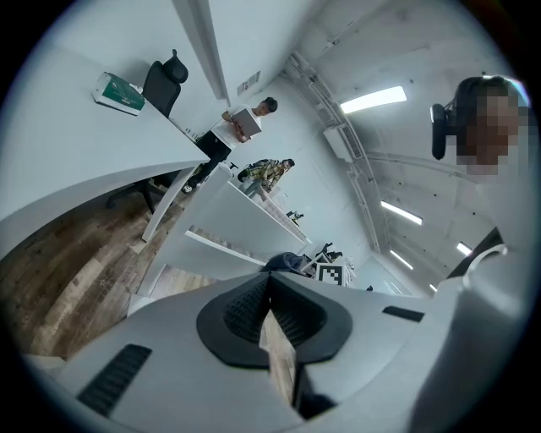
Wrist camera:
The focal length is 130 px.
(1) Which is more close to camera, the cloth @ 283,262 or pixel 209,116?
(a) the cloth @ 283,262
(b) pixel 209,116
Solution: a
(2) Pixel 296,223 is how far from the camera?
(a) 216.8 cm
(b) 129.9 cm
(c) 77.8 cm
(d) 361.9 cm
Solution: a
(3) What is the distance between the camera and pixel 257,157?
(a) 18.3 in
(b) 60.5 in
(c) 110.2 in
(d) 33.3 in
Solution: c
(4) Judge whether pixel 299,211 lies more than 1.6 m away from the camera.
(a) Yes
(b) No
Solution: a
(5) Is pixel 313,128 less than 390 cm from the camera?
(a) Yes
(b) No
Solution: a
